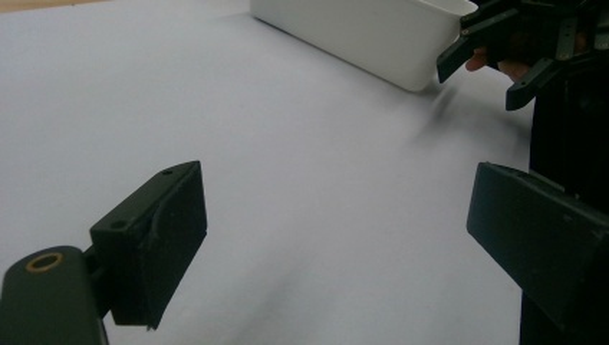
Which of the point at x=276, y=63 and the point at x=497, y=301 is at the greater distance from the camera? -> the point at x=276, y=63
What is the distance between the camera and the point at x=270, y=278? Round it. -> about 0.17 metres
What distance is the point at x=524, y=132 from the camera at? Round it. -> about 0.36 metres
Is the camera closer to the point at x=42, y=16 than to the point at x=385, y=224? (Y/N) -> N
